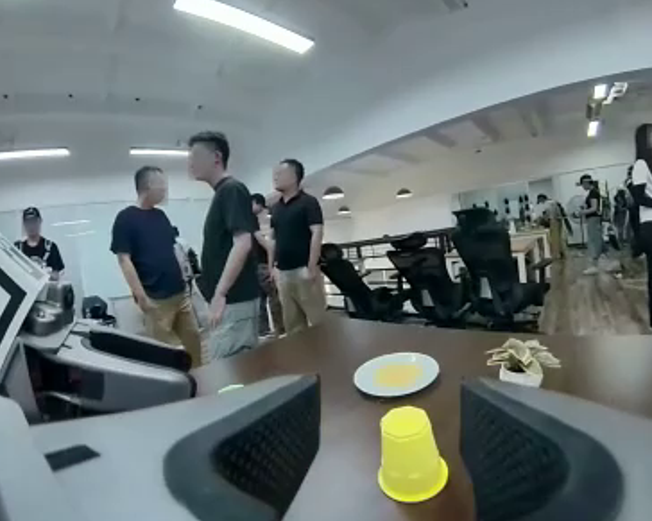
- what is distance of the yellow cup at (411, 455) to the camera
[m]
- 0.22m
- What's the depth to point (448, 312)? [m]
- 1.90m
- I'd like to know which is nearer the camera: point (351, 294) or point (323, 153).
- Point (351, 294)
- Of point (201, 70) and point (377, 20), which is a longer way from the camera?
- Point (201, 70)
- the camera and point (445, 287) less than 0.8m apart? Answer yes or no.
- No
- From the camera, how far is point (339, 421)? [m]
- 0.38m
